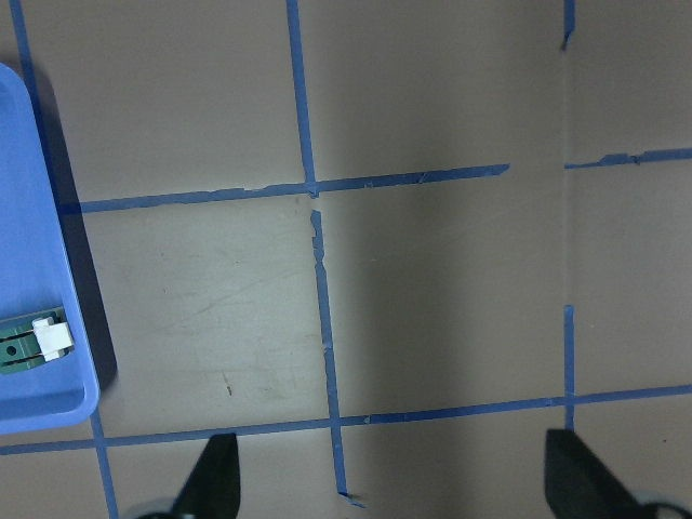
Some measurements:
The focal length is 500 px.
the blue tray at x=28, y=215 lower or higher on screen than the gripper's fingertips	Higher.
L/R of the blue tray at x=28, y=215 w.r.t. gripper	Left.
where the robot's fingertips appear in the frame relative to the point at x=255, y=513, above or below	Above.
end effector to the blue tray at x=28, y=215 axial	31.6 cm.
